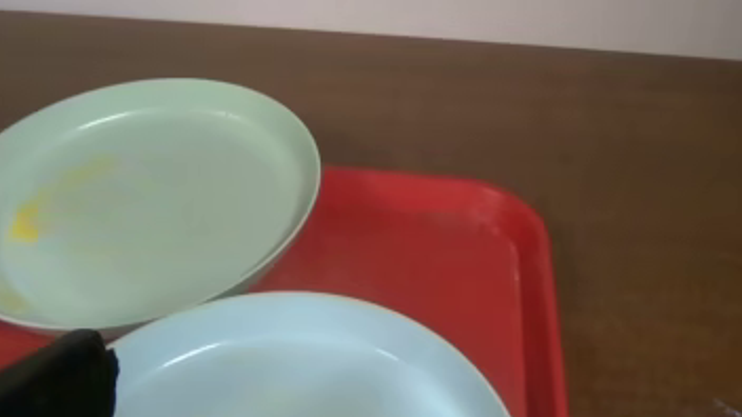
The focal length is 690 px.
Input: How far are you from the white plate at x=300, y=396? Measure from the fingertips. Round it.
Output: around 21 cm
